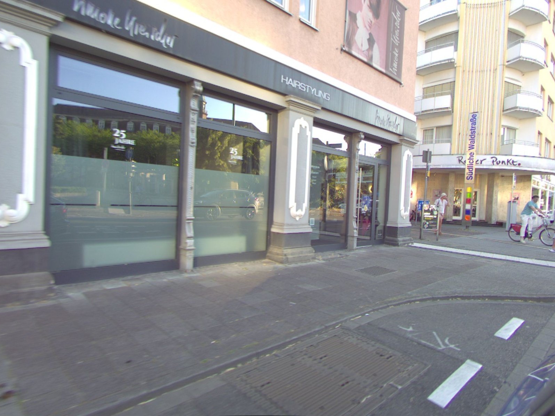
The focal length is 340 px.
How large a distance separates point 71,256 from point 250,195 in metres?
3.40

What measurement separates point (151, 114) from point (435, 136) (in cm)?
2452

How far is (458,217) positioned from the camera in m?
25.6

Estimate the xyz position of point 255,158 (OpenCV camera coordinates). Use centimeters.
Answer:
(-47, -101, 726)

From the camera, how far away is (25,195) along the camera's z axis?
380cm

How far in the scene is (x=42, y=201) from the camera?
13.0 ft

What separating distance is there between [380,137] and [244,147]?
15.9 ft

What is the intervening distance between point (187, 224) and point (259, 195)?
6.44 ft

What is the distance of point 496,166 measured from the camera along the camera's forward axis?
22220mm

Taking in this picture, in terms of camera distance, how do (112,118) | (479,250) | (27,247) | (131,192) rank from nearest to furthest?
(27,247)
(131,192)
(112,118)
(479,250)

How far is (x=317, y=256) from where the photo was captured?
7.64 meters

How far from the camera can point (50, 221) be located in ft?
14.1

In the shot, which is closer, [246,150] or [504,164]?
[246,150]

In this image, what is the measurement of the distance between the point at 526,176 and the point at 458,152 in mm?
6495

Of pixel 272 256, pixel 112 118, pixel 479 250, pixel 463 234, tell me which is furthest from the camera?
pixel 463 234

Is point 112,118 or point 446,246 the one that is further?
point 446,246

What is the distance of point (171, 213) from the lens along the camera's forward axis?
18.2 ft

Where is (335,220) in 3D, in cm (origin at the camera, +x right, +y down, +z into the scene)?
(217, 46, 1301)

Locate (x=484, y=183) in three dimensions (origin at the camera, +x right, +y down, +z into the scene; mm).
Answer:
(14694, -1722, 25233)

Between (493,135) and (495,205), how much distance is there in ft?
14.9

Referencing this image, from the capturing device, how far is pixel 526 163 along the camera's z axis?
21477mm

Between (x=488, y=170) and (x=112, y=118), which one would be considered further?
(x=488, y=170)

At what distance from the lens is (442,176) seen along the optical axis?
26011 mm
